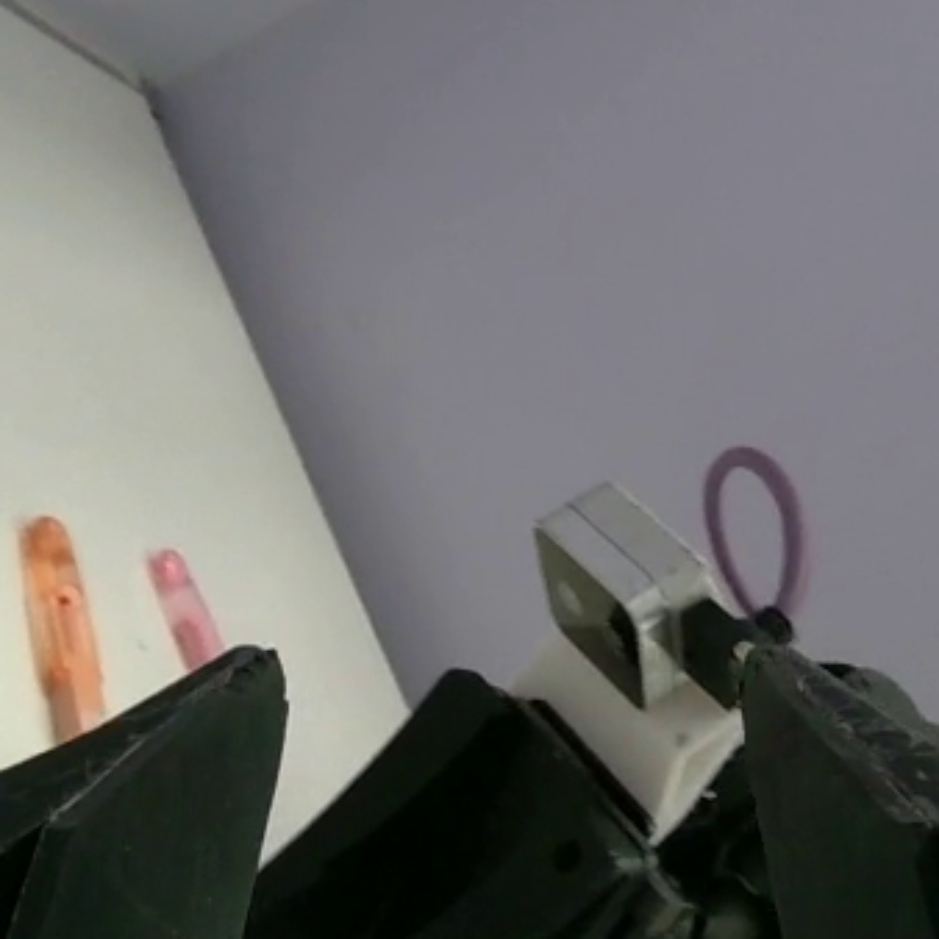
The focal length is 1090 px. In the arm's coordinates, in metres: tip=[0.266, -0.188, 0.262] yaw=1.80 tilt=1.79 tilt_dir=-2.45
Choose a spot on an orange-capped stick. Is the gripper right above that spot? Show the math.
Orange-capped stick: at (65, 654)
Going straight down, the gripper lands: left of the image
Error right in the image ~ 0.035 m
Error up in the image ~ 0.276 m
Image right, in the arm's axes = (cos(yaw), sin(yaw)) = (cos(1.80), sin(1.80)) = (-0.227, 0.974)
Image up, in the arm's axes = (-sin(yaw), cos(yaw)) = (-0.974, -0.227)
Move = error right * image right + error up * image up = 0.035 * (-0.227, 0.974) + 0.276 * (-0.974, -0.227) = (-0.277, -0.029) m
Target = tip + move = (0.266, -0.188) + (-0.277, -0.029) = (-0.011, -0.217) m
Distance to move = sqrt((-0.277)**2 + (-0.029)**2) = 0.279 m
Lined up (within 0.02 m)? 0.279 >= 0.02, so no
